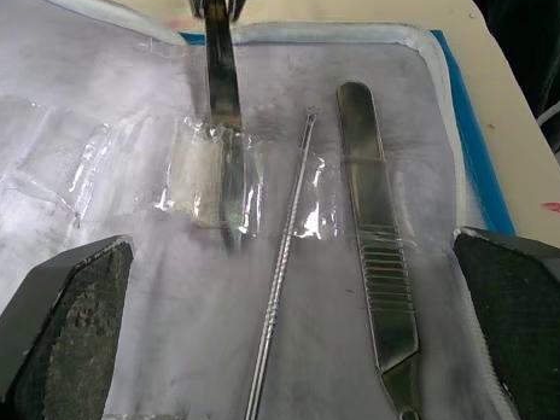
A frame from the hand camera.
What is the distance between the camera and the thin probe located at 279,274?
103 mm.
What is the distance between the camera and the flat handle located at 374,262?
105 mm.
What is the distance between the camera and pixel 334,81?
151 mm.
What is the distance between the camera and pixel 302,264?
105 mm.
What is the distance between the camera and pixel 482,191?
123 mm.
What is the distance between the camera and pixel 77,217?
106 mm.
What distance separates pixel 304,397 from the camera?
86 mm.
